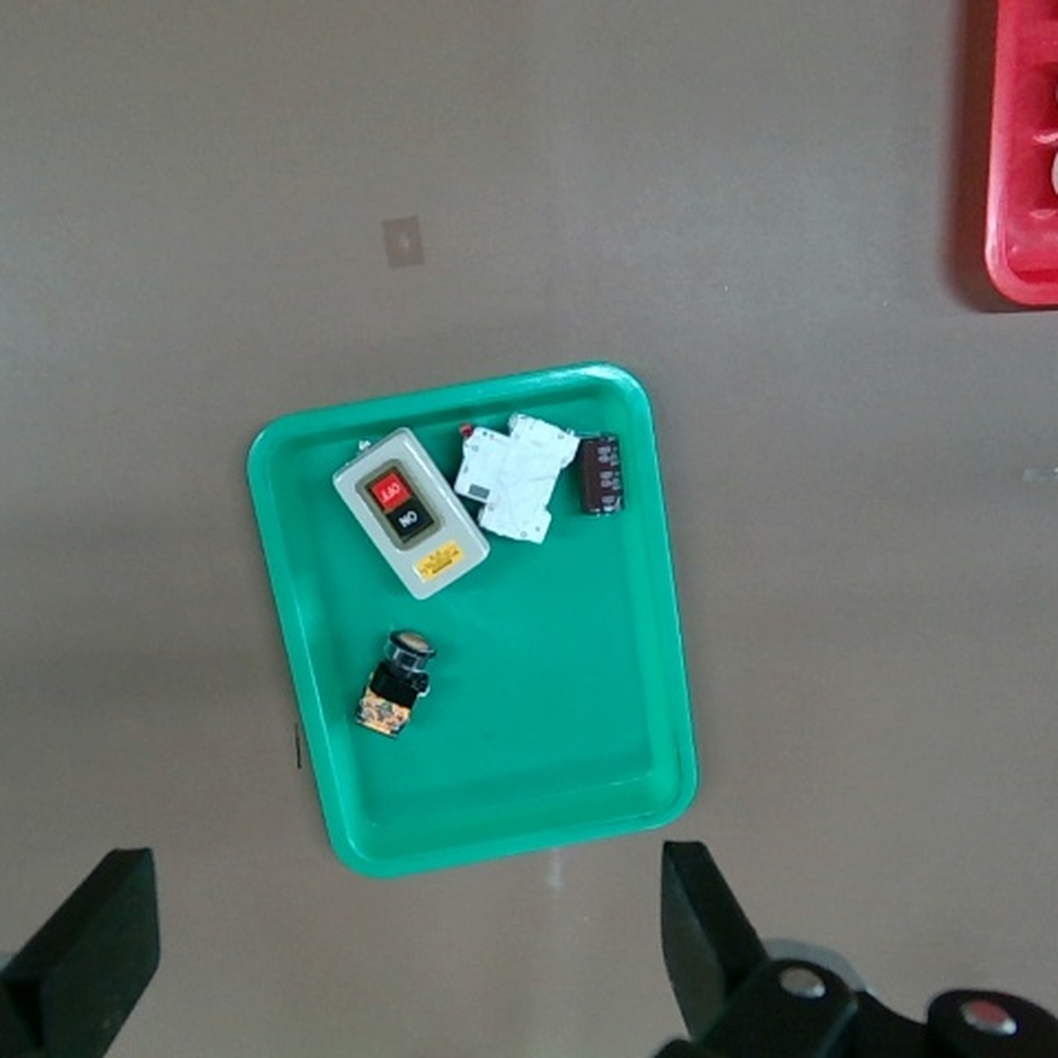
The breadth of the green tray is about 26.8 cm.
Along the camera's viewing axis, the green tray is 62.3 cm out.
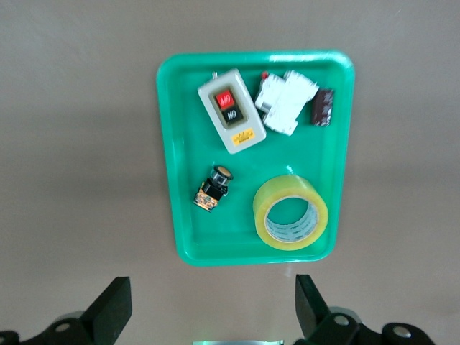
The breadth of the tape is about 10.8 cm.
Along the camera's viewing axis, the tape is 44.6 cm out.
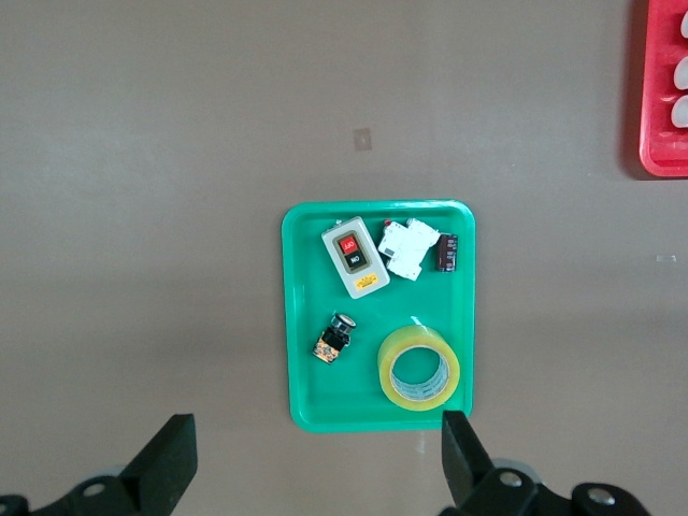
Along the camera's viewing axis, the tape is 59.0 cm out.
